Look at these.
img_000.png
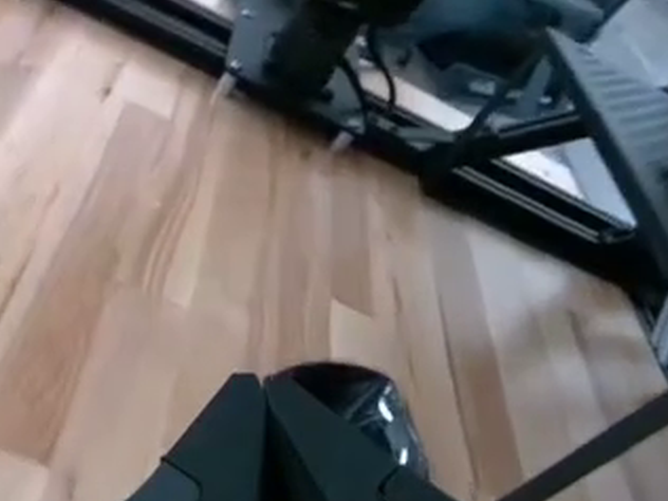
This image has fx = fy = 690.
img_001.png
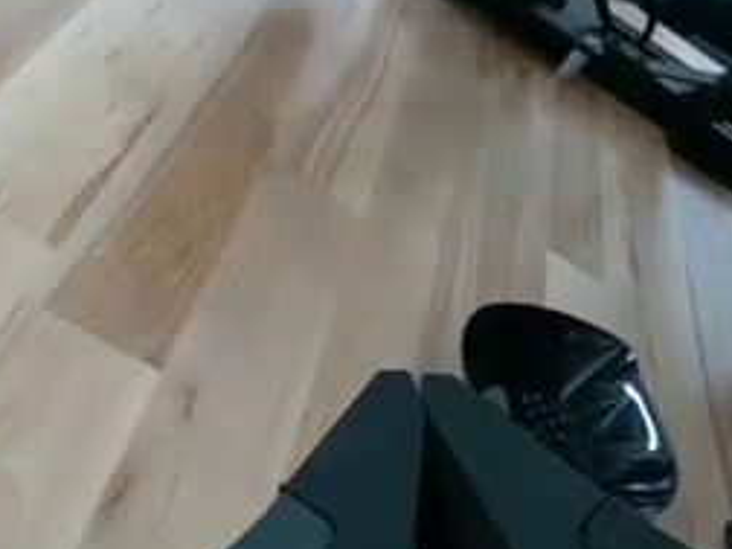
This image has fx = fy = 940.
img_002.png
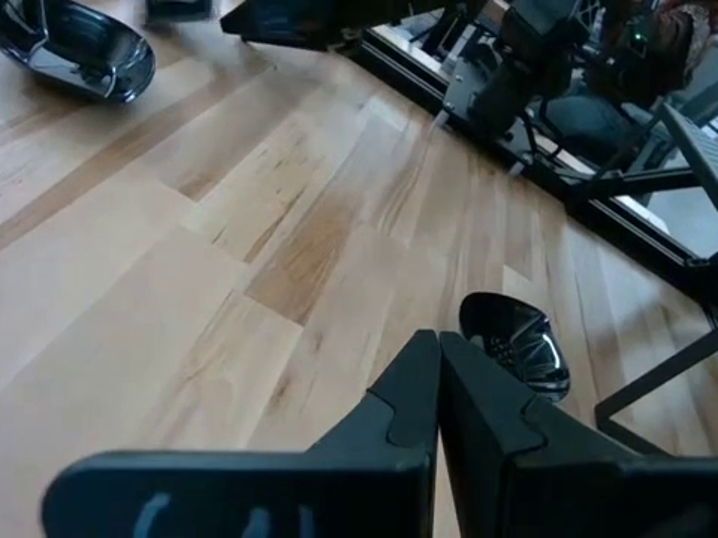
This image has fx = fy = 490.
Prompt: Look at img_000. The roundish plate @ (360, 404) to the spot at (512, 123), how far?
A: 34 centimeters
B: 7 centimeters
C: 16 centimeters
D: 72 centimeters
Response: A

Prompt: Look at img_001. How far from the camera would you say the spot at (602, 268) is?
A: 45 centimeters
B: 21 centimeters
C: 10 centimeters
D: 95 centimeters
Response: A

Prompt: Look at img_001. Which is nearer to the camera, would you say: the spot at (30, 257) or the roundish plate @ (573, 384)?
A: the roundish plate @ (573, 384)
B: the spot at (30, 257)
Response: B

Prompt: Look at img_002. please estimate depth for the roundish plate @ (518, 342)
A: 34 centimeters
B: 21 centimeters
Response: A

